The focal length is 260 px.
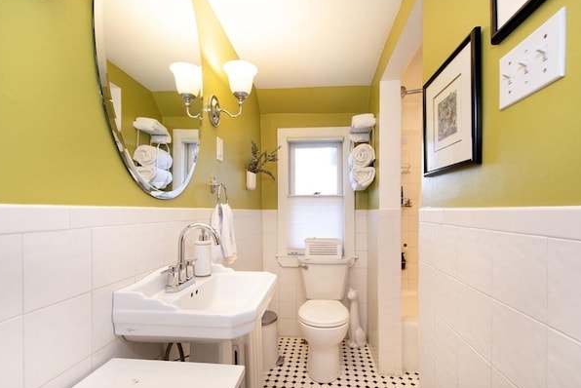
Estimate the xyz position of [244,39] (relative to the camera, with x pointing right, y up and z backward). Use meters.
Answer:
(-0.31, 1.03, -1.75)

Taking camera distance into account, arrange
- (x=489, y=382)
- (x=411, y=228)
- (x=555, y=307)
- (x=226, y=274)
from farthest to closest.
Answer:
1. (x=411, y=228)
2. (x=226, y=274)
3. (x=489, y=382)
4. (x=555, y=307)

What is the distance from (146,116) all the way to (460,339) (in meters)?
1.28

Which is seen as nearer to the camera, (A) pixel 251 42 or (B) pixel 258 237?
(A) pixel 251 42

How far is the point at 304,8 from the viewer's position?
1.46 metres

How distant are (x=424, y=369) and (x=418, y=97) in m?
2.23

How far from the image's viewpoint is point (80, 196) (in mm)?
687

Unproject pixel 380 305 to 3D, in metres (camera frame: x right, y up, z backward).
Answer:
(0.67, -0.82, -1.88)

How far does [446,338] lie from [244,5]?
5.97 feet

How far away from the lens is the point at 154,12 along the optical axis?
1043 mm

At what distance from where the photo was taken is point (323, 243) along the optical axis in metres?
2.31

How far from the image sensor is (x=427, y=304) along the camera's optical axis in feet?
3.29

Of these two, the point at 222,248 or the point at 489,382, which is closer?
the point at 489,382

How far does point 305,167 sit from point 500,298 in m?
2.11

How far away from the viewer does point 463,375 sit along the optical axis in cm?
75

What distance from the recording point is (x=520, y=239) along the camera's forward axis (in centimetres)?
54

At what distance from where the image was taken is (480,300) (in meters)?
0.67

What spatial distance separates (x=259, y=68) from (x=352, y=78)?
2.59ft

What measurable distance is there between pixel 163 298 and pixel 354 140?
1.86 metres

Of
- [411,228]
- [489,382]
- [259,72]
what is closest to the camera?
[489,382]

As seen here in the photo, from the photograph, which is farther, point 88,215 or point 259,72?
point 259,72

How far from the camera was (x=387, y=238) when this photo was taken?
74.1 inches

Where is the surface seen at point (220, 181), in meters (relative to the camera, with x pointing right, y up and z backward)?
(-0.42, 0.07, -1.59)
